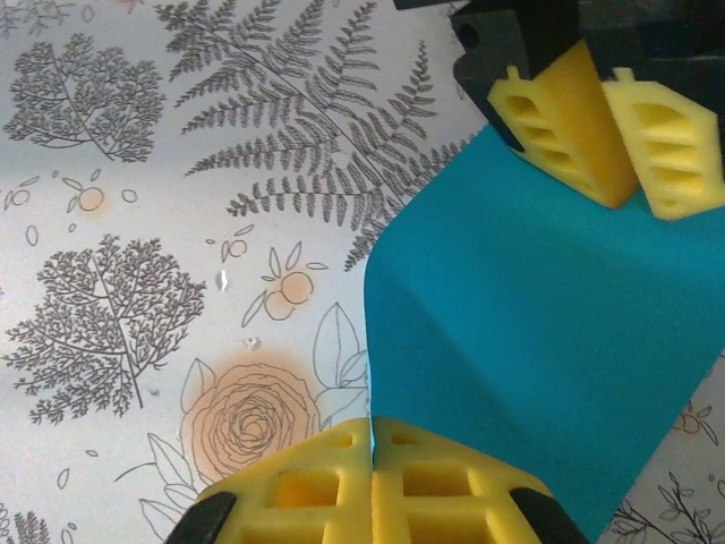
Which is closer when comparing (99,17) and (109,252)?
(109,252)

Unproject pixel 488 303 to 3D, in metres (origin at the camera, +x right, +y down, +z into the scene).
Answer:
(0.037, 0.009, 0.133)

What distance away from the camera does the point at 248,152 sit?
0.16 m

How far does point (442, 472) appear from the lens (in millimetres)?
70

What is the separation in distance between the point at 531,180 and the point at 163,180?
0.414 feet

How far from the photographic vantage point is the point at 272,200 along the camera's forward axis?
0.15 metres

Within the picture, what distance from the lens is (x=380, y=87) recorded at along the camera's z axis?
6.52 inches

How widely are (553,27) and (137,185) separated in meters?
0.14

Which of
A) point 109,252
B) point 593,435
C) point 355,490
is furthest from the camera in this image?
point 109,252

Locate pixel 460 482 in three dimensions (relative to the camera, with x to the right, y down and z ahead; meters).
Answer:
(0.015, 0.034, 0.070)

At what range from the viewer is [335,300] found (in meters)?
0.14

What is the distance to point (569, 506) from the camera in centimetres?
11.8

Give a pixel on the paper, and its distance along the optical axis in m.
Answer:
(532, 329), 0.130 m

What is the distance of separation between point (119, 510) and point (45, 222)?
9.8 cm

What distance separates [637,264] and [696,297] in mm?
19

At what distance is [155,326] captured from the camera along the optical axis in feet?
0.46

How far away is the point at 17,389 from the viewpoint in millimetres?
134

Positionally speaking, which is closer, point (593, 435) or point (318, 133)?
point (593, 435)
